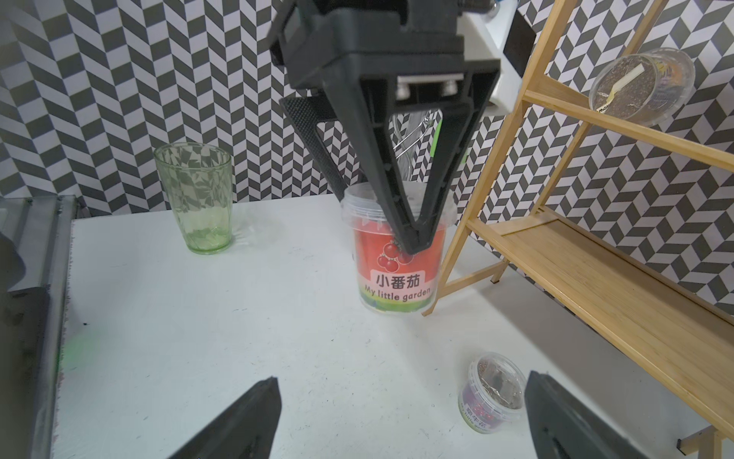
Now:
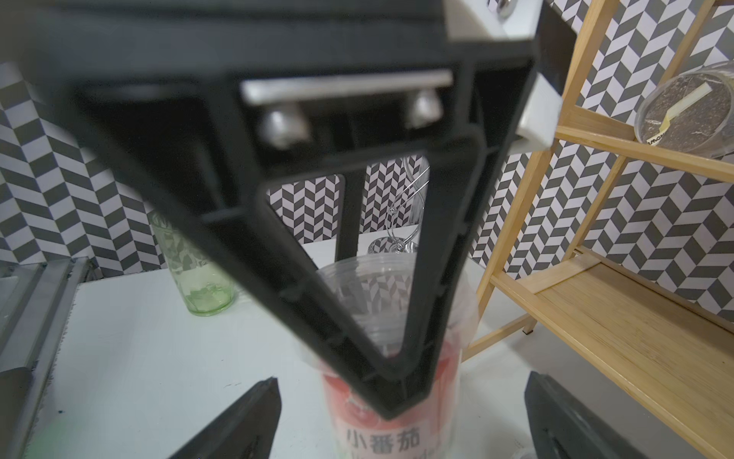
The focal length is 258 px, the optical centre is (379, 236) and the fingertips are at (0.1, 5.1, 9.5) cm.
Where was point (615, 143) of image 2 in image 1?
[572, 108]
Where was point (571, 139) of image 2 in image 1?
[538, 102]
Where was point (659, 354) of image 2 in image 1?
[588, 281]
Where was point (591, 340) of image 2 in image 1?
[538, 266]
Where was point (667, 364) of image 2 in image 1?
[592, 287]
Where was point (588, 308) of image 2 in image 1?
[541, 248]
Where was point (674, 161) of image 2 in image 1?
[613, 125]
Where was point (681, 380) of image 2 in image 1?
[599, 296]
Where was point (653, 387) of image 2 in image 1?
[577, 296]
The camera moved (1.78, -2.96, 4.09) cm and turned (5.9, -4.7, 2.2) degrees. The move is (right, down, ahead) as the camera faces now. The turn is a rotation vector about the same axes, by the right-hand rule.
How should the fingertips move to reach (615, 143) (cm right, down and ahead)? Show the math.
Same point in image 1: (572, 108)
Lens distortion: small
Without the rotation = (572, 108) rotated by (-5.9, 4.7, -2.2) degrees = (592, 125)
Parallax in x = 592 - 615 = -23 px
Pixels from centre = 592 - 379 = 213 px
Depth = (focal length * move right - pixels from centre * move ahead) / parallax = (258 * 1.78 - 213 * 4.09) / (-23) = (459.24 - 871.17) / (-23) = -411.93 / (-23) = 17.9 cm
Right of the camera ≈ 16.4 cm
Down from the camera ≈ -6.1 cm
From the fingertips = (right, down, depth) - fingertips = (16.4, -6.1, 17.9) - (0.1, 5.1, 9.5) = (16.3, -11.2, 8.4) cm
If I closed now, would that point be between the fingertips? no
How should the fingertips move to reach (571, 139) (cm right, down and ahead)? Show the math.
Same point in image 1: (538, 102)
Lens distortion: small, but non-square pixels can throw off triangulation
Depth by eye ≈ 19.3 cm
Right of the camera ≈ 14.4 cm
Down from the camera ≈ -6.9 cm
From the fingertips = (right, down, depth) - fingertips = (14.4, -6.9, 19.3) - (0.1, 5.1, 9.5) = (14.3, -12.0, 9.8) cm
If I closed now, would that point be between the fingertips? no
